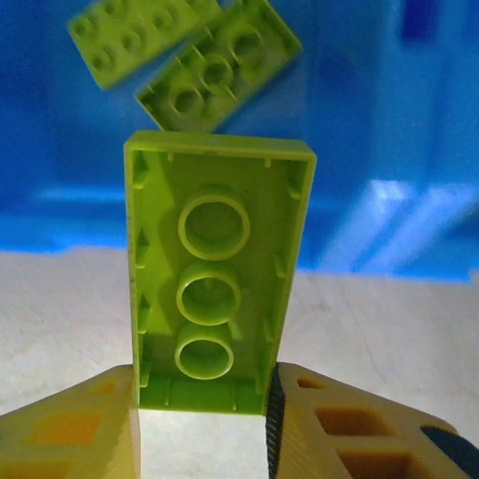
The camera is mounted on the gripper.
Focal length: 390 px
The lime-green lego at column 217, row 202 has a width of 1.3 inches.
